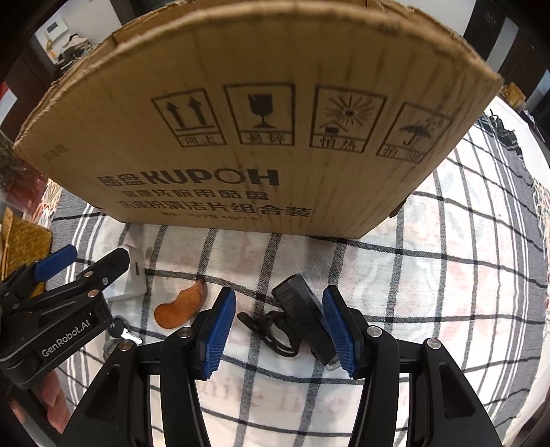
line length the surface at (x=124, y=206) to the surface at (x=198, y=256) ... 74 mm
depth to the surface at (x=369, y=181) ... 74 mm
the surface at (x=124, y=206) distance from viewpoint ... 125 mm
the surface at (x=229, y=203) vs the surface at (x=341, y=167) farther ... The surface at (x=229, y=203)
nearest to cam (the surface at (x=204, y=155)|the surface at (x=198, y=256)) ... The surface at (x=204, y=155)
